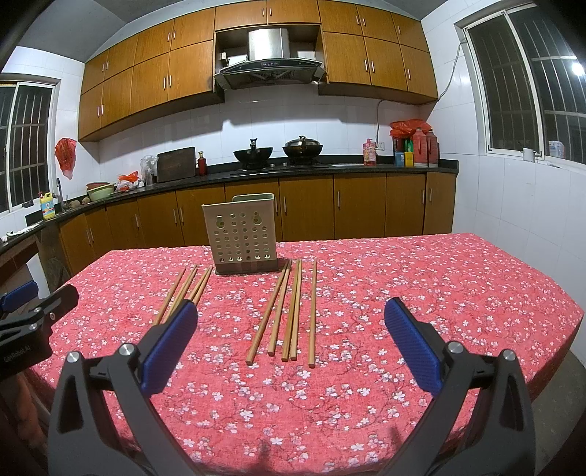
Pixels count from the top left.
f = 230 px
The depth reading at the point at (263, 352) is 24.3 cm.
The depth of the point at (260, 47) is 136.2 cm.
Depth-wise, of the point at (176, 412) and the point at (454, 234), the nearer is the point at (176, 412).
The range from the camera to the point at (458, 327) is 23.2 cm.
